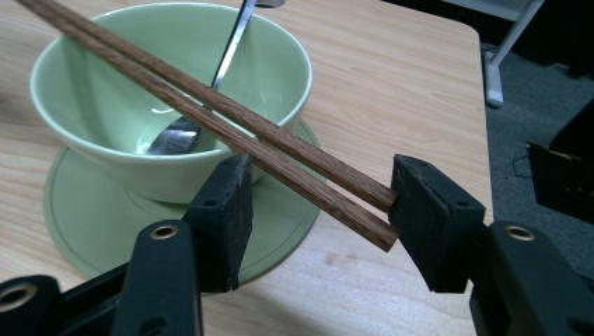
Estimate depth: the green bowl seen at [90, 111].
0.153 meters
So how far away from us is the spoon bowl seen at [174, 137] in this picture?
0.163 meters
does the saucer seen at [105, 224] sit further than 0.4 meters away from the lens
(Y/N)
N
